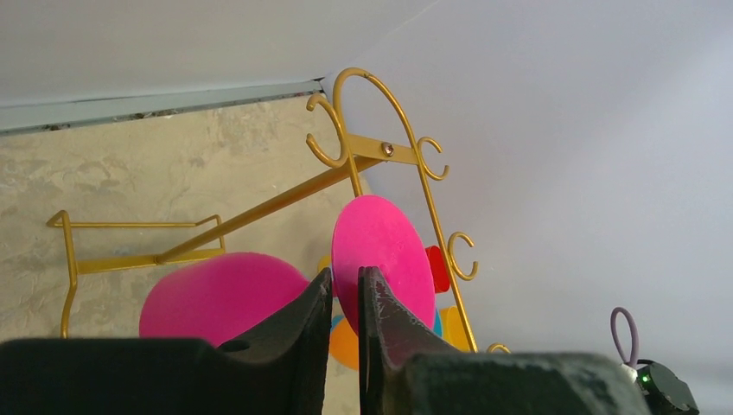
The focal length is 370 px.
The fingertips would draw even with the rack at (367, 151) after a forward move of 8 centimetres.
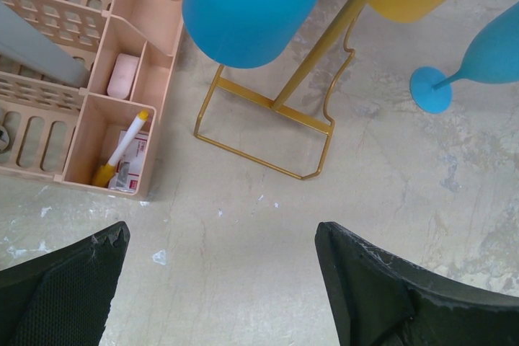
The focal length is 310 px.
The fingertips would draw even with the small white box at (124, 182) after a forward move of 14 centimetres.
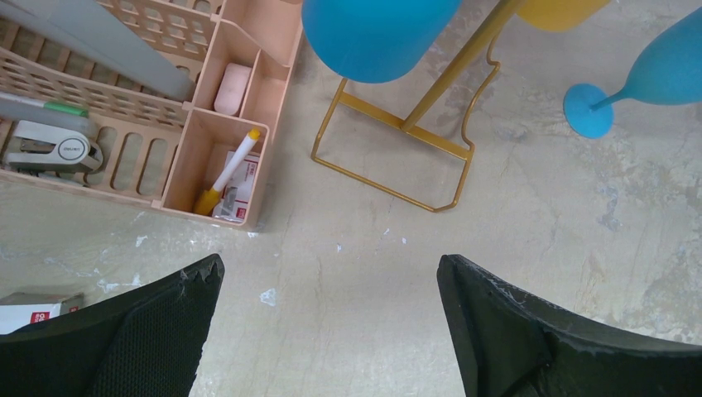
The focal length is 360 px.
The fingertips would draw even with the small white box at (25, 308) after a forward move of 5 centimetres.
